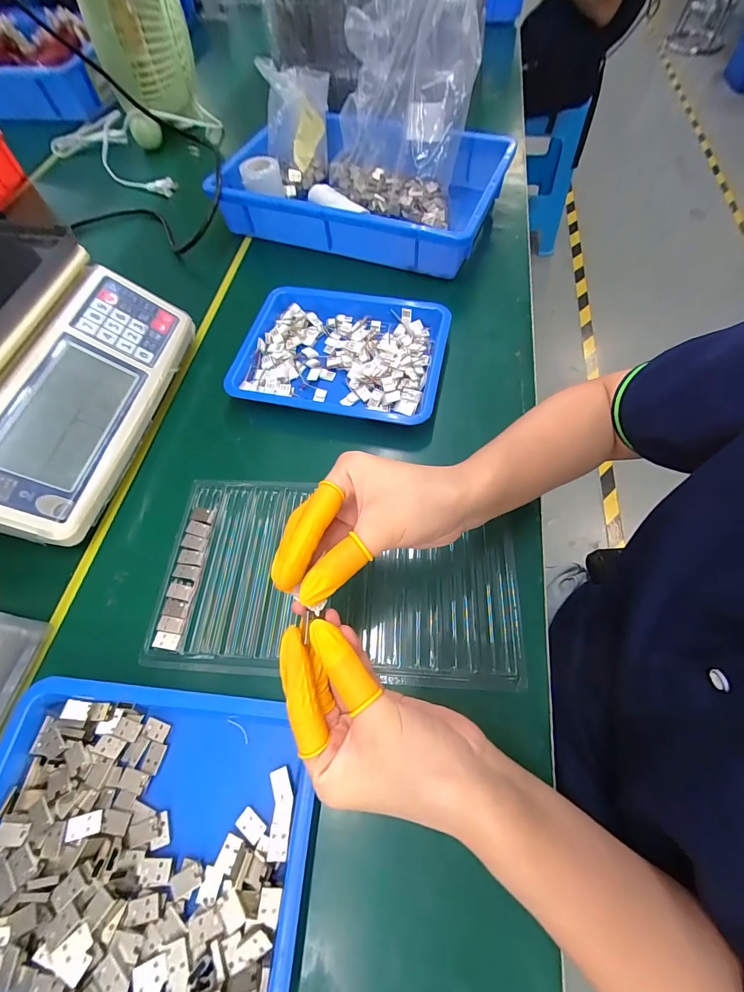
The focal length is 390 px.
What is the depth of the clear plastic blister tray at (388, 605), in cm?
32.7
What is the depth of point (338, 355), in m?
0.411
